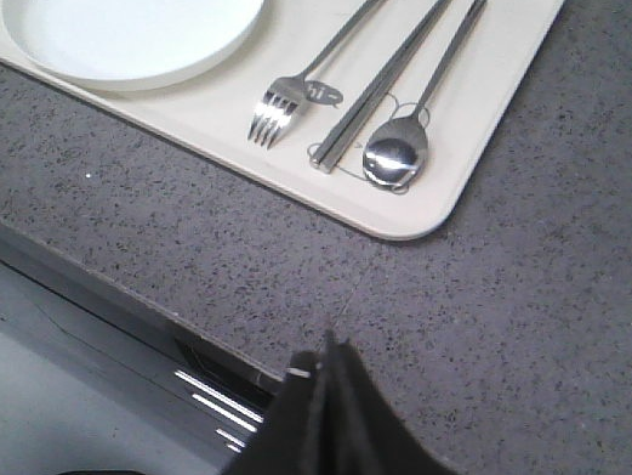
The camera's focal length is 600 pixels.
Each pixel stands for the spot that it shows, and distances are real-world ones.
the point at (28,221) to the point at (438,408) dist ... 25.1 cm.
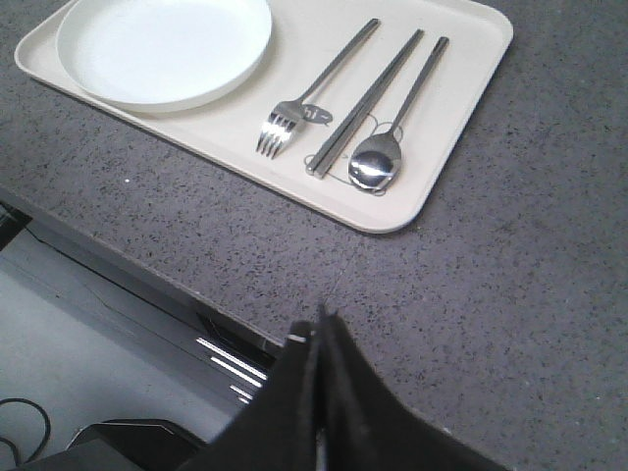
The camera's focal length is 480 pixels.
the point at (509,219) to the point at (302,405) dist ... 30.4 cm.
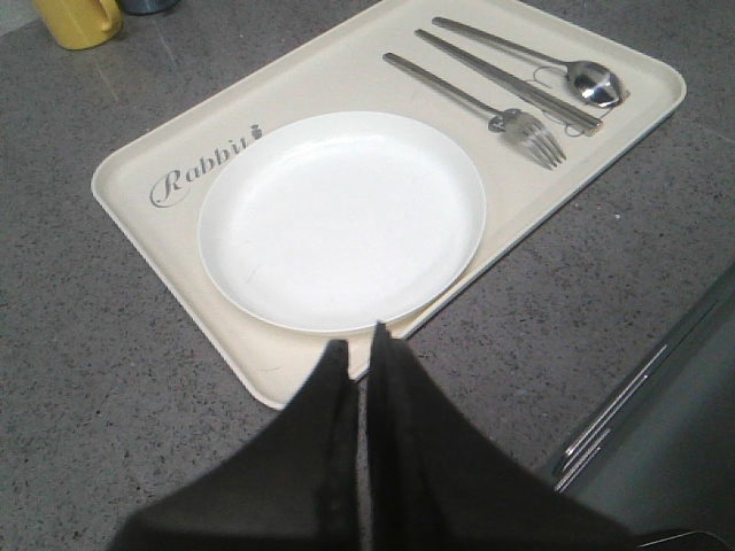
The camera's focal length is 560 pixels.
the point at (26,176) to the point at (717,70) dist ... 53.1 cm.
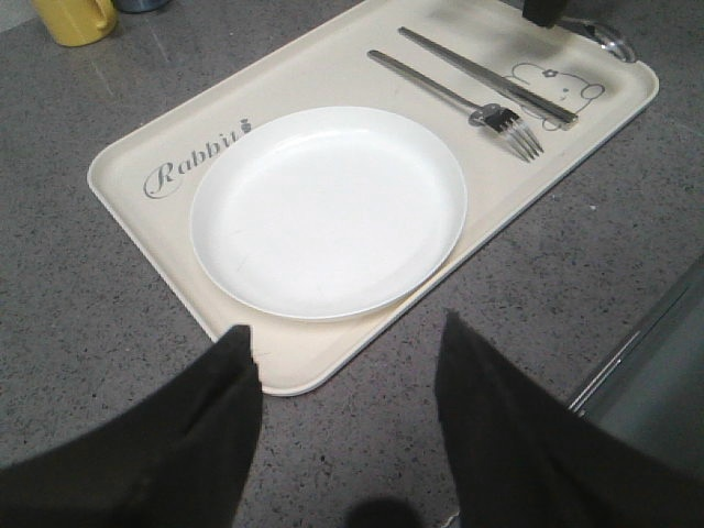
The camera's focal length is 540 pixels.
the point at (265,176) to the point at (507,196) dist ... 17.3 cm.
